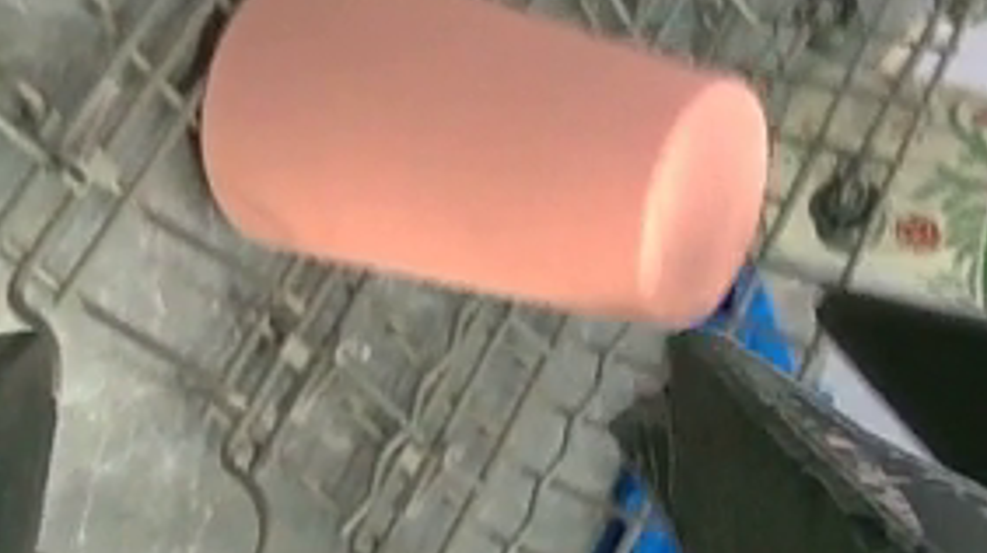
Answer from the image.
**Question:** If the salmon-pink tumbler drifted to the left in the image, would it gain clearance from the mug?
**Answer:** Yes

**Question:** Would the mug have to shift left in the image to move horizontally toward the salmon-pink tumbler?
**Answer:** Yes

